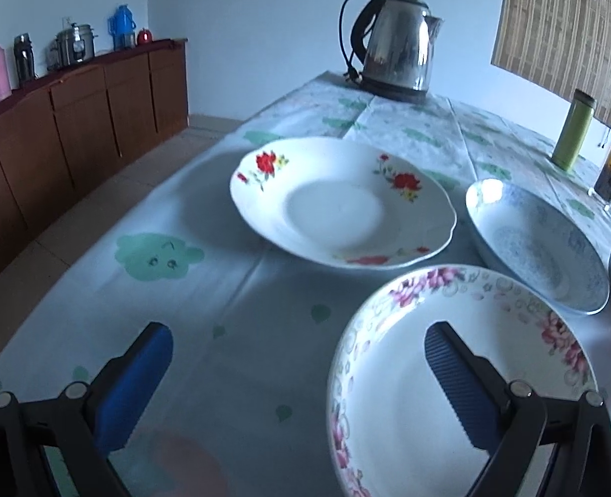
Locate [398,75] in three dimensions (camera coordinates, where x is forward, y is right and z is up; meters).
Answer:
(0.548, 0.198, 0.362)

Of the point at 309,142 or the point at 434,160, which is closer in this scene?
the point at 309,142

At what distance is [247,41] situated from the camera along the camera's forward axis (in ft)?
5.586

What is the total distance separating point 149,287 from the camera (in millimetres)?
174

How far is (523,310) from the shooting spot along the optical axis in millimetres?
163

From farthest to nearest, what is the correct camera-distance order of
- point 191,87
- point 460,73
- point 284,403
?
point 191,87
point 460,73
point 284,403

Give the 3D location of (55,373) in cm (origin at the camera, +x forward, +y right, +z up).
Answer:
(11.8, -14.0, -7.3)

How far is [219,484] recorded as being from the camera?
101 millimetres

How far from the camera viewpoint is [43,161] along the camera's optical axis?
3.643 ft

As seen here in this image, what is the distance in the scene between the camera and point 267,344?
0.519 ft

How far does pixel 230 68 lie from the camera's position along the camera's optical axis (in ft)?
6.130

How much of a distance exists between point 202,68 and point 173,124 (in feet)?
1.621

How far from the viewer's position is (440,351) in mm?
97

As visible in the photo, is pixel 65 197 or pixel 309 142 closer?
pixel 309 142

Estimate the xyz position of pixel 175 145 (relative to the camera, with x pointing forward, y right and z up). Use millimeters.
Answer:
(1995, -943, 746)

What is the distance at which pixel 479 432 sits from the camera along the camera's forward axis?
0.065 metres

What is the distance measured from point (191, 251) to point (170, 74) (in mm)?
2238

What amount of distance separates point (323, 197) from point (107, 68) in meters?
1.831

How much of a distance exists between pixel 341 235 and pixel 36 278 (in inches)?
60.25

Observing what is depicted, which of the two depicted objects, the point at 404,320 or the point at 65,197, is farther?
the point at 65,197

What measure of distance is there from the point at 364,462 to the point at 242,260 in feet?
0.471

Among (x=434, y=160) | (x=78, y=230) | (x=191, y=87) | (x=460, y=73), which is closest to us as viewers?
(x=434, y=160)

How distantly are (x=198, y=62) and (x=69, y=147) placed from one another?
118.3 cm
